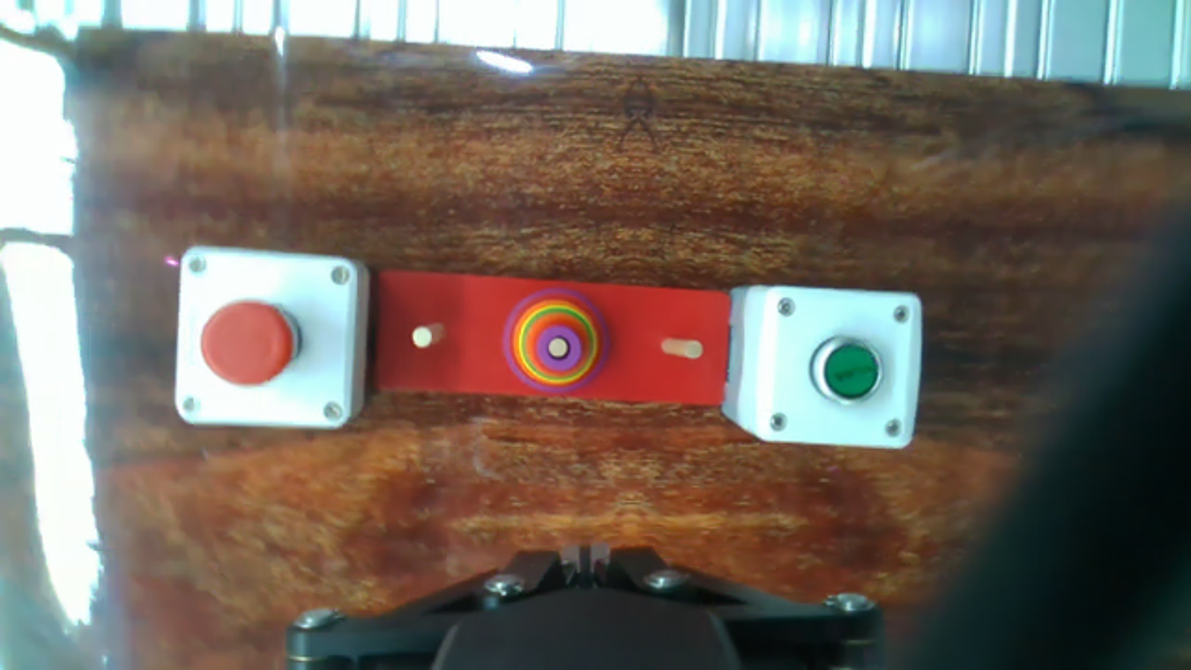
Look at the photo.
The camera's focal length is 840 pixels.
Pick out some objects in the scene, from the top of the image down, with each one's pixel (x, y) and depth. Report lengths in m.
red peg board: [475, 311]; 0.422 m
colorful stacking ring: [555, 341]; 0.366 m

